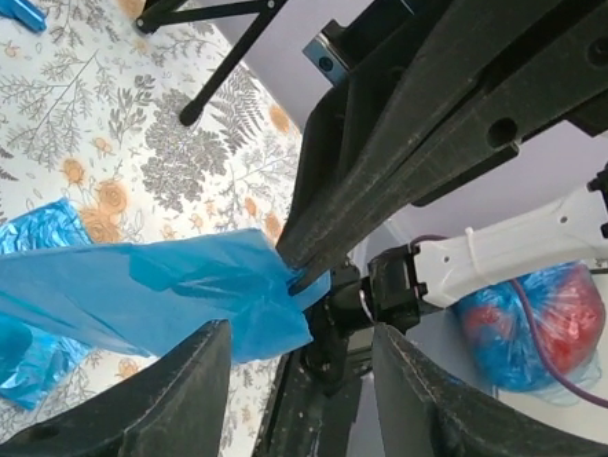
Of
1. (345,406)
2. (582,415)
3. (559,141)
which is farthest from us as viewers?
(582,415)

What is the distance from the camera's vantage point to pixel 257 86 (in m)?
0.737

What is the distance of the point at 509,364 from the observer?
3.025 feet

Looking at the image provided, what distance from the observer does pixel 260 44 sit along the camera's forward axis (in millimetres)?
769

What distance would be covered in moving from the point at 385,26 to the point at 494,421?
0.154 metres

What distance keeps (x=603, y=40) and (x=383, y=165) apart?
6.8 cm

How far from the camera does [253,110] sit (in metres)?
0.710

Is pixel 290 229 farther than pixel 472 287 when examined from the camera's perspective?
No

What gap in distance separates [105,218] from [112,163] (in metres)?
0.057

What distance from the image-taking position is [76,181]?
453mm

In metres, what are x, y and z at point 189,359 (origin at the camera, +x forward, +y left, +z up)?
(0.108, 0.023, -0.027)

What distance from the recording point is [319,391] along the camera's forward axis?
61.3 cm

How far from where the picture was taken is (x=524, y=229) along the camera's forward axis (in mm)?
521

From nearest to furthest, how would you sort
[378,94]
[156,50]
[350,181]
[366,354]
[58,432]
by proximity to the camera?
[58,432] → [350,181] → [378,94] → [156,50] → [366,354]

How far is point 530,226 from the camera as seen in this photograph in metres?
0.517

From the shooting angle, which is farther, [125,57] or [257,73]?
[257,73]

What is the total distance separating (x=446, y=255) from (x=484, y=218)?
35.1 cm

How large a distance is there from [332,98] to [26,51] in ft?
1.212

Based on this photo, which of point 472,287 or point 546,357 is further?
point 546,357

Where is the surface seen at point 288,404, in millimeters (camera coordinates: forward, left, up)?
(567, 17, -188)

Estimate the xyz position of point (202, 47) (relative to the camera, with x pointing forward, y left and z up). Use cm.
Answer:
(66.7, 12.2, 21.7)

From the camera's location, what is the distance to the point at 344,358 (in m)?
0.651

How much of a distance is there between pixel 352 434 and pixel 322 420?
0.197ft
